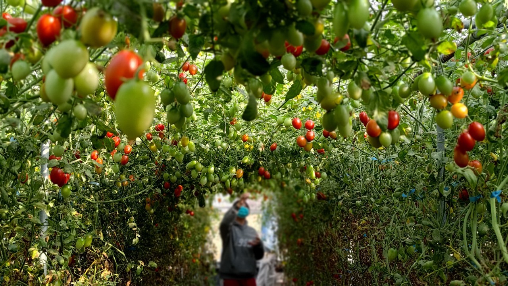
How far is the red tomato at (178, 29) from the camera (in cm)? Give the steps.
Edge pixels: (177, 16), (177, 39)
Physical size ≈ 4.0 cm
Size in pixels = 39 - 16 = 23 px
Focal length ≈ 390 px
Depth = focal length · physical size / size in pixels = 390 · 4.0 / 23 = 67.8 cm
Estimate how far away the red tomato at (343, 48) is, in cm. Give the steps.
Edge pixels: (333, 44), (350, 39)
Physical size ≈ 3.4 cm
Size in pixels = √((350 - 333)² + (44 - 39)²) = 18 px
Depth = focal length · physical size / size in pixels = 390 · 3.4 / 18 = 73.7 cm
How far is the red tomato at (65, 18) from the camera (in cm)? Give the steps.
Edge pixels: (58, 6), (74, 24)
Physical size ≈ 3.4 cm
Size in pixels = √((74 - 58)² + (24 - 6)²) = 24 px
Depth = focal length · physical size / size in pixels = 390 · 3.4 / 24 = 55.2 cm
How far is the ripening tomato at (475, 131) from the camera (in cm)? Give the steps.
Edge pixels: (476, 121), (476, 141)
Physical size ≈ 4.9 cm
Size in pixels = 141 - 121 = 20 px
Depth = focal length · physical size / size in pixels = 390 · 4.9 / 20 = 95.6 cm
